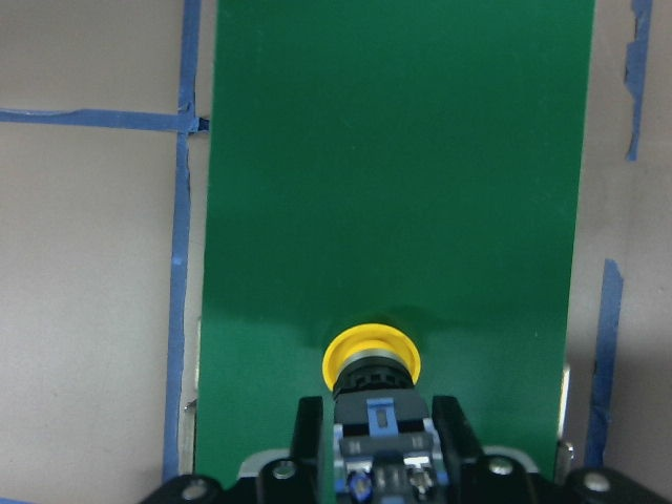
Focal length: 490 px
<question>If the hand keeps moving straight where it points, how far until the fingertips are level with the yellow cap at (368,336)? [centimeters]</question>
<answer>About 3.3 centimeters.</answer>
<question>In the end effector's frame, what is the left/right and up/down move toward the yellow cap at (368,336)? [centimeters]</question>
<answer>Left 0.1 centimeters, up 2.1 centimeters.</answer>
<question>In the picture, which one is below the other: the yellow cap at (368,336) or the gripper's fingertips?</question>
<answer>The gripper's fingertips.</answer>
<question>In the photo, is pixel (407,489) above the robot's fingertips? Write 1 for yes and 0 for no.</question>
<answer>0.</answer>
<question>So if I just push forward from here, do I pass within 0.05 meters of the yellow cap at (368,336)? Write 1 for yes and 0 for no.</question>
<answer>1</answer>
